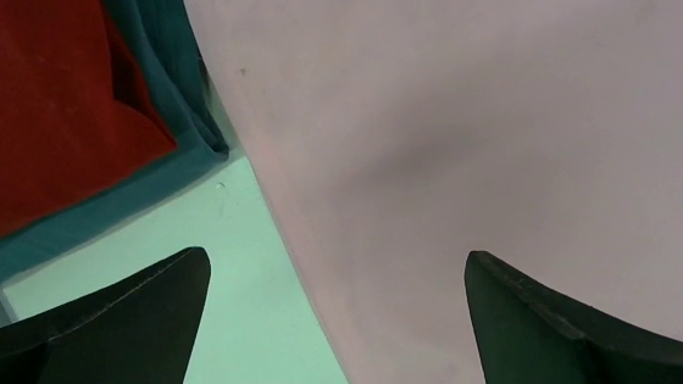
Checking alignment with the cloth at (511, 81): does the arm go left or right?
Should be right.
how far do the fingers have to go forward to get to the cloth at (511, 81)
Around 5.3in forward.
